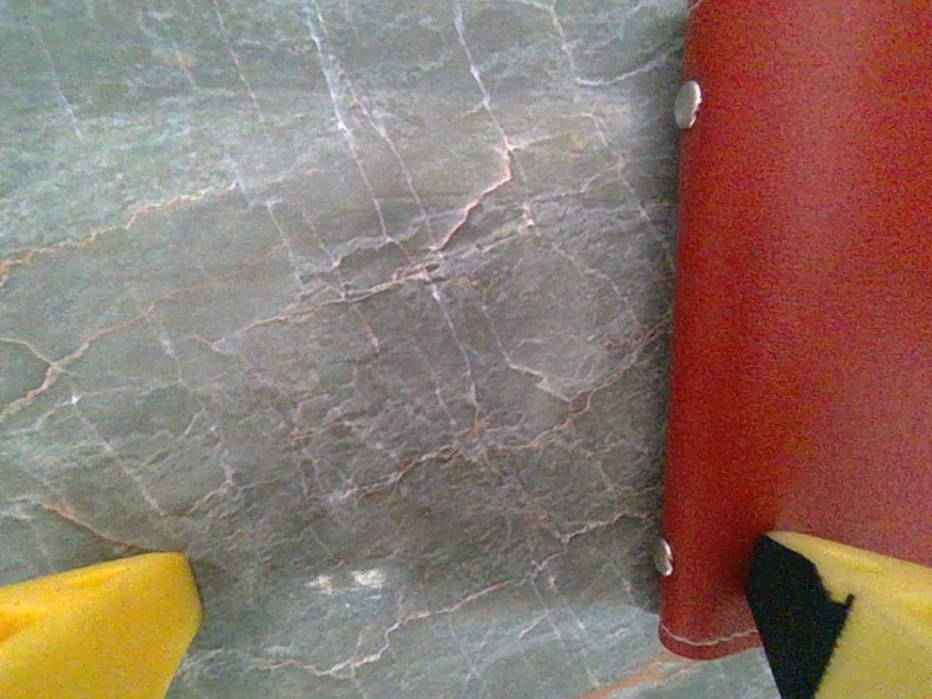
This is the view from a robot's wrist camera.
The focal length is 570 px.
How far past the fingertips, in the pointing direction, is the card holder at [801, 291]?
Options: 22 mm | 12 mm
12 mm
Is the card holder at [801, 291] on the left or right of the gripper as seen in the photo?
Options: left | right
right
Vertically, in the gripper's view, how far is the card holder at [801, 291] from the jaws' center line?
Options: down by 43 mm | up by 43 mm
up by 43 mm
